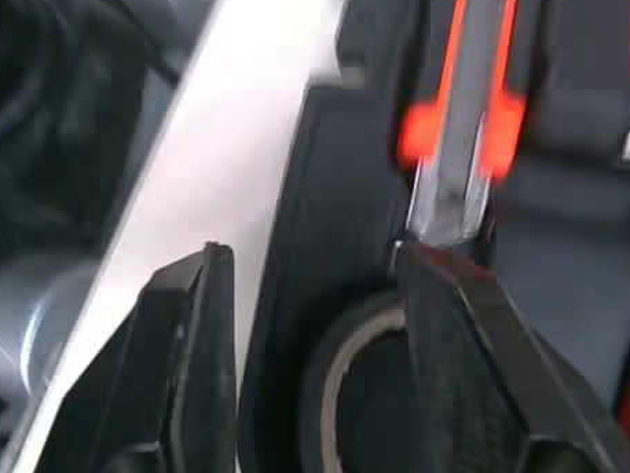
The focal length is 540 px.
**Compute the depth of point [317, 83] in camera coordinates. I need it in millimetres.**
approx. 129 mm

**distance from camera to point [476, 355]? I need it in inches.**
approx. 2.7 in

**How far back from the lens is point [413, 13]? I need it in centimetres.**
approx. 13.2 cm

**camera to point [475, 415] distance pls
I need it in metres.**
approx. 0.070 m

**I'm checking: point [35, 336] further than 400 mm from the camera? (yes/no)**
no

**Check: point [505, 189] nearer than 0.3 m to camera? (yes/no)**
yes

